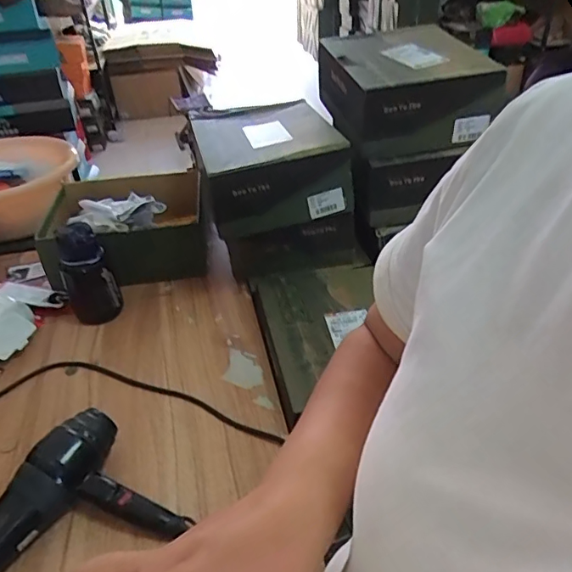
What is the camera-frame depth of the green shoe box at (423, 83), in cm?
101.1
